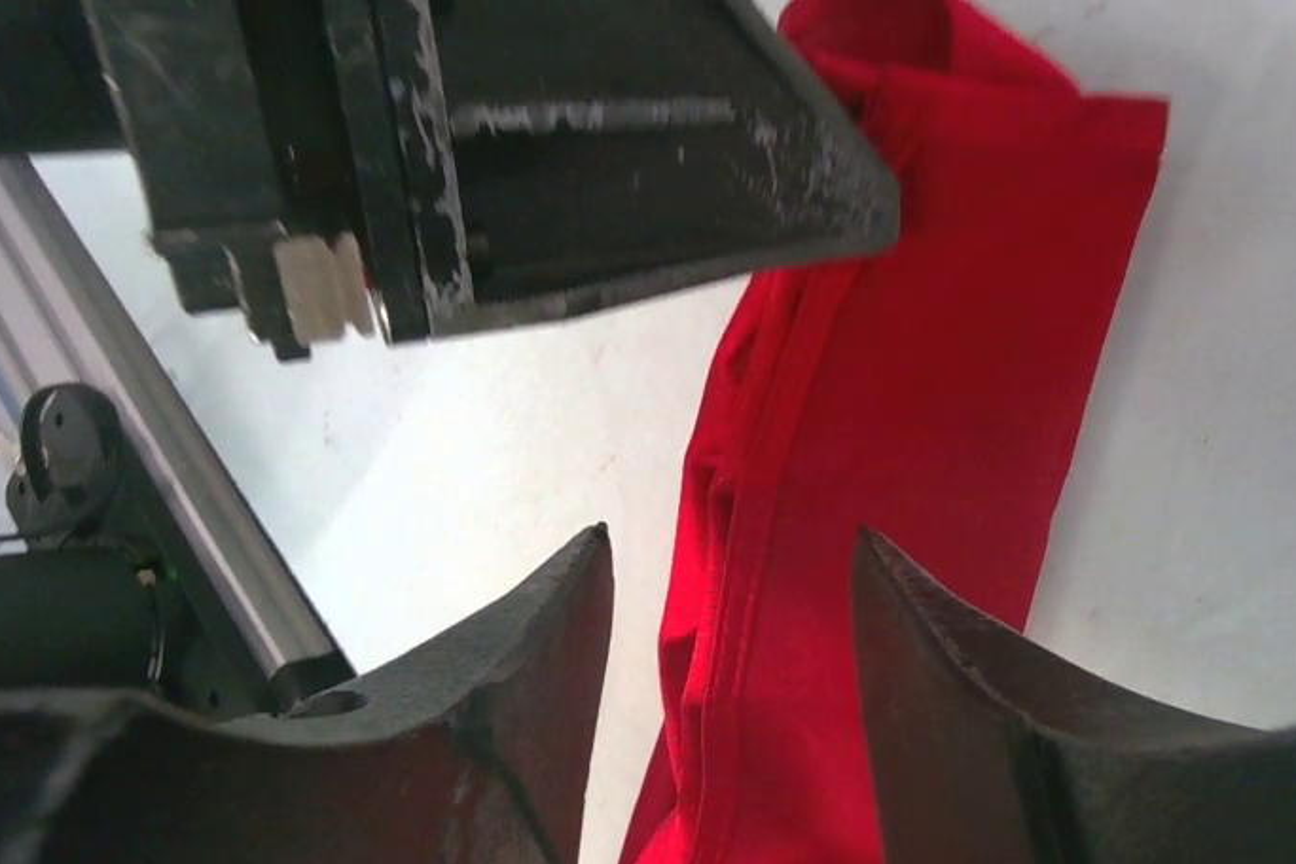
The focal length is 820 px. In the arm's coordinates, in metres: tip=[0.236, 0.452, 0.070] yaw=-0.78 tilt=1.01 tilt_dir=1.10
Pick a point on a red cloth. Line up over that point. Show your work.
Red cloth: at (900, 374)
Going straight down, the gripper lands at: (784, 540)
Gap right in the image ≈ 0.024 m
Gap up in the image ≈ 0.034 m
Image right, in the arm's axes = (cos(yaw), sin(yaw)) = (cos(-0.78), sin(-0.78)) = (0.711, -0.703)
Image up, in the arm's axes = (-sin(yaw), cos(yaw)) = (0.703, 0.711)
Move = gap right × image right + gap up × image up = 0.024 × (0.711, -0.703) + 0.034 × (0.703, 0.711) = (0.041, 0.007) m
Goal = tip + move = (0.236, 0.452) + (0.041, 0.007) = (0.277, 0.459) m
Distance to move = √(0.041² + 0.007²) = 0.042 m
Lined up already (within 0.02 m)? 0.042 ≥ 0.02, so no
